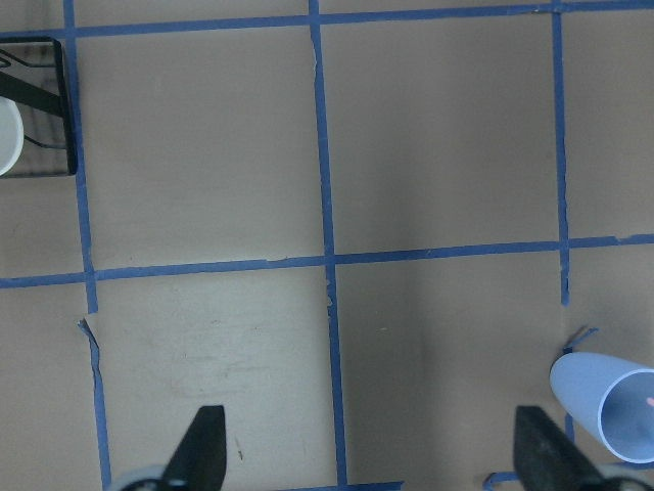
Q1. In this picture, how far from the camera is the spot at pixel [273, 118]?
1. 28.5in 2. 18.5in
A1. 2

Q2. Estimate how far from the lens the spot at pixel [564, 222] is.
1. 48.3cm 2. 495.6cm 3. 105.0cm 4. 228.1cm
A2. 1

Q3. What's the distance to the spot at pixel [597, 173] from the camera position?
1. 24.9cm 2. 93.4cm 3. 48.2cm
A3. 3

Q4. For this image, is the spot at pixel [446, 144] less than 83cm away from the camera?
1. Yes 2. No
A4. 1

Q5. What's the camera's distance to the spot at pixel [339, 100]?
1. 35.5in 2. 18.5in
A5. 2

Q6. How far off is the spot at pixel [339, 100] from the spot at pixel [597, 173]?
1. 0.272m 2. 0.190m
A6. 1

